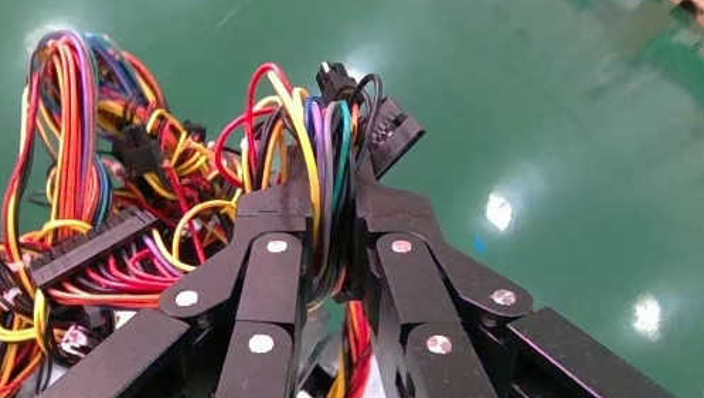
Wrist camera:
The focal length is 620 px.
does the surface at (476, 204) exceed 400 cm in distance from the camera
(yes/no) no
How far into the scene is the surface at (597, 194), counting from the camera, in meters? I'd estimate 2.759 m.
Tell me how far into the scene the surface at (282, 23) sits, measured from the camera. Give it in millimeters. About 2219 mm.
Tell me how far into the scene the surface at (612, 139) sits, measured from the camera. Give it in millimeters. The camera is 3176 mm from the surface at (612, 139).
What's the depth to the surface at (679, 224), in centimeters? Estimated at 301.6 cm.
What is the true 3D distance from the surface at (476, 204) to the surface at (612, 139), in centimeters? Around 130.7 cm.
